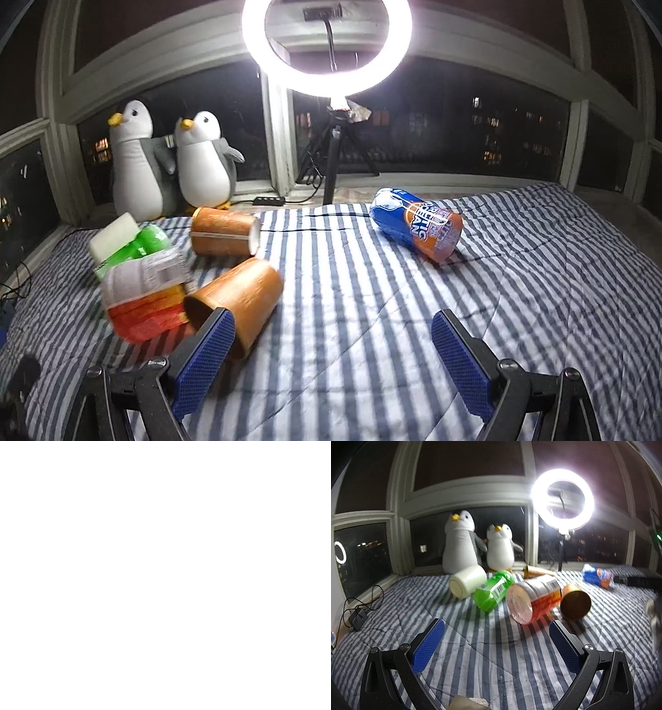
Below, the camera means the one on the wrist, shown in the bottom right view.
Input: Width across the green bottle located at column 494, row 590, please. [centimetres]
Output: around 5.6 centimetres
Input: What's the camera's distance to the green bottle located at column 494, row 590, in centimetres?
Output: around 27.8 centimetres
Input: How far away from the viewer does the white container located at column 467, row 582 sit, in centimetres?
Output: around 33.0 centimetres
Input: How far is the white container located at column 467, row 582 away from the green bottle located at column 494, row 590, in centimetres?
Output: around 9.1 centimetres
